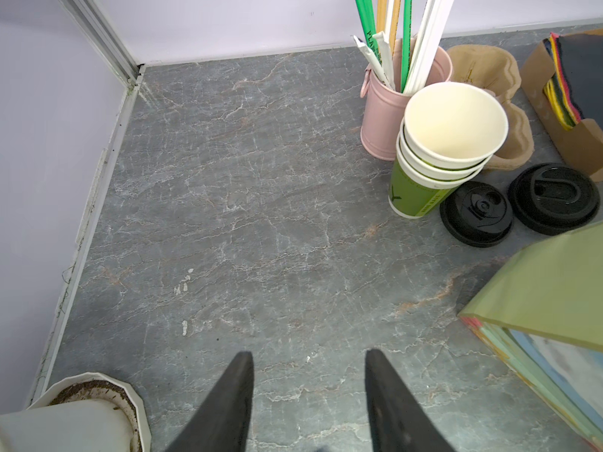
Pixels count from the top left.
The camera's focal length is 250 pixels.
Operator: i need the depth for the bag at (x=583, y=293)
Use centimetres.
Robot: 16.2 centimetres
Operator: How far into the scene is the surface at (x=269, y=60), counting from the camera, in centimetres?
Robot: 49.9 centimetres
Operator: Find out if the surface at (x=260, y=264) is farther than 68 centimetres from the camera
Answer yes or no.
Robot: no
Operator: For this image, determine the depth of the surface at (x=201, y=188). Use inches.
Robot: 15.9 inches
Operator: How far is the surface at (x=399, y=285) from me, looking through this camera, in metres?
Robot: 0.322 metres
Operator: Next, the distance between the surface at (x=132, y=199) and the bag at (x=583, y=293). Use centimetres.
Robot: 52.1 centimetres
